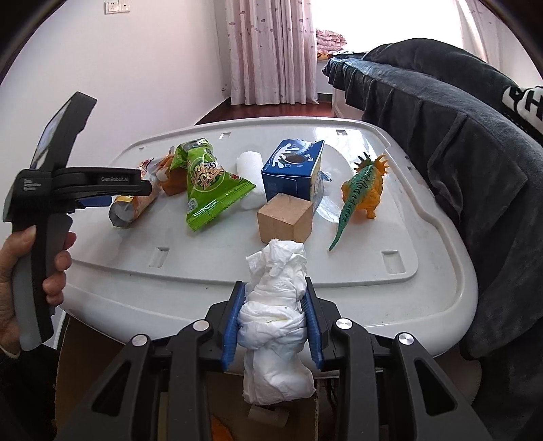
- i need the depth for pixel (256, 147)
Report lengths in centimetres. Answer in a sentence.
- In camera coordinates, pixel (256, 147) has a depth of 32.2 centimetres.
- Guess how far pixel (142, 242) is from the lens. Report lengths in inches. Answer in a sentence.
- The camera is separated from pixel (142, 242) by 8.0 inches.
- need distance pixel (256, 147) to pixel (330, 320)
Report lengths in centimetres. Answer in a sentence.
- The Euclidean distance from pixel (256, 147) to pixel (330, 320) measures 30.6 centimetres.
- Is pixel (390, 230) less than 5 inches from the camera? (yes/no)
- No
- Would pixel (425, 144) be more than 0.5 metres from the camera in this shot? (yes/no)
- No
